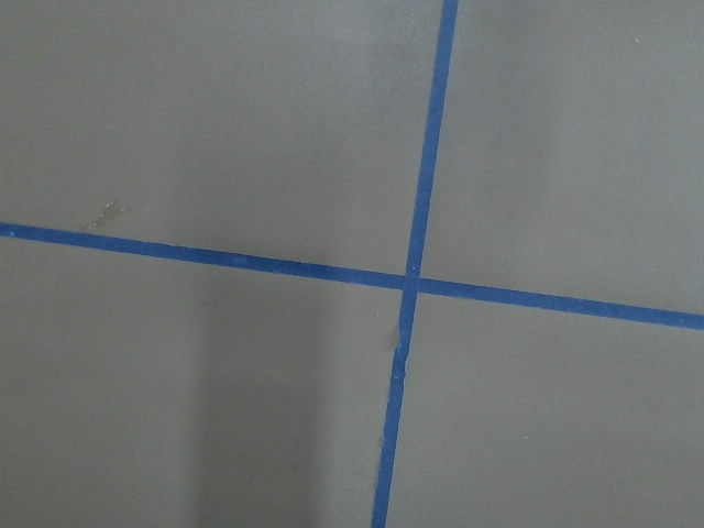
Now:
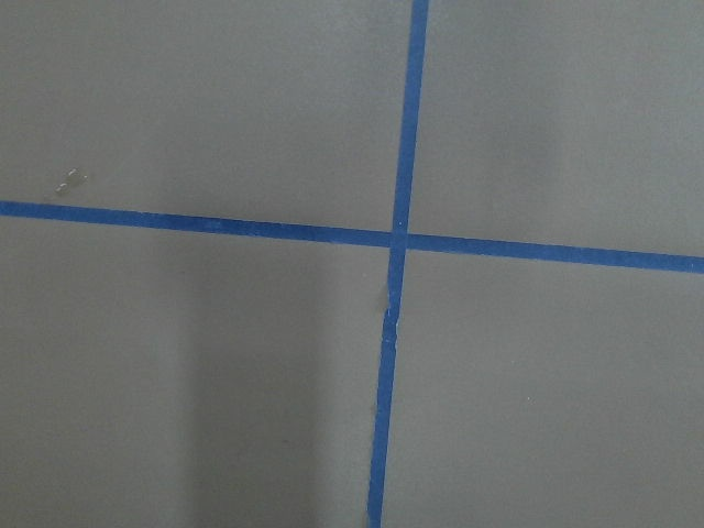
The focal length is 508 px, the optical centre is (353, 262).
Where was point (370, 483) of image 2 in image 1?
[373, 511]
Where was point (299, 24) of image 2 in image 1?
[329, 81]
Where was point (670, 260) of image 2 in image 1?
[662, 314]
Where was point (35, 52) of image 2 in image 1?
[82, 92]
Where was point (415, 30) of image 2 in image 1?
[435, 92]
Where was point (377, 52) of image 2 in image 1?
[400, 110]
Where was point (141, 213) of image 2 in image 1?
[172, 246]
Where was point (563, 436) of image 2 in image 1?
[557, 474]
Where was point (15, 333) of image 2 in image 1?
[46, 353]
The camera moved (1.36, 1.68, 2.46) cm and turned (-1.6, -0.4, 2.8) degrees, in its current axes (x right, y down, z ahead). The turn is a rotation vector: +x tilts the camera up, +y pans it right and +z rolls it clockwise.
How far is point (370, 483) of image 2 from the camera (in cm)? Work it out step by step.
Same point in image 1: (373, 511)
Lens distortion: small
With the camera's turn undone = (373, 511) rotated by (1.6, 0.4, -2.8) degrees = (388, 492)
Shift in x = 388 − 370 = 18 px
Pixels from centre = 388 − 353 = 35 px
Depth = (focal length × move right − pixels from centre × move ahead) ÷ shift = (508 × 1.36 − 35 × 2.46) ÷ 18 = (690.88 − 86.1) ÷ 18 = 604.78 ÷ 18 = 33.6 cm
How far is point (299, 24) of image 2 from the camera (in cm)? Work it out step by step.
Same point in image 1: (329, 81)
Lens distortion: small
With the camera's turn undone = (329, 81) rotated by (1.6, 0.4, -2.8) degrees = (323, 66)
Shift in y = 66 − 24 = 42 px
Pixels from centre = 66 − 262 = -196 px
Depth = (focal length × move down − pixels from centre × move ahead) ÷ shift = (508 × 1.68 − (-196) × 2.46) ÷ 42 = (853.44 − (-482.16)) ÷ 42 = 1335.6 ÷ 42 = 31.8 cm
